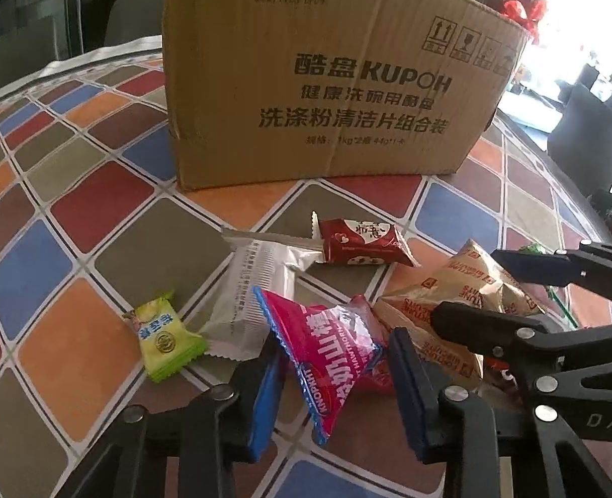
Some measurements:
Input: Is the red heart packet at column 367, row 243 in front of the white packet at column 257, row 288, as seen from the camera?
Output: No
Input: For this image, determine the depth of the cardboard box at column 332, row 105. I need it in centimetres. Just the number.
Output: 16.6
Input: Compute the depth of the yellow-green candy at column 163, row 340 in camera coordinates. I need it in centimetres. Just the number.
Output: 12.0
